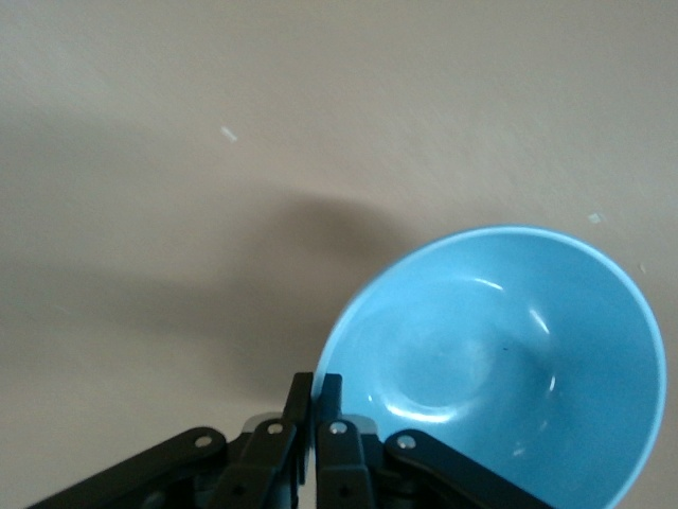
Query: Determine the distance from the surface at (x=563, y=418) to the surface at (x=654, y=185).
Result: roughly 0.183 meters
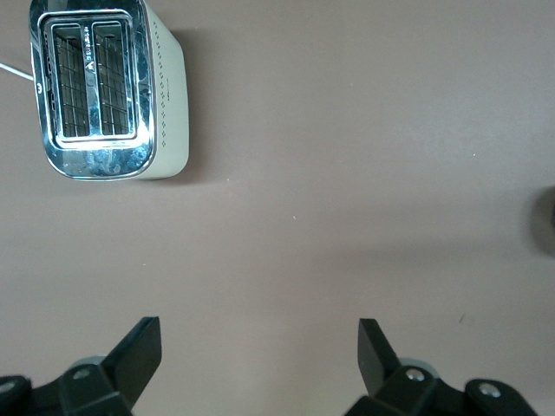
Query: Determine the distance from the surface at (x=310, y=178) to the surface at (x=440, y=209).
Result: roughly 0.245 meters
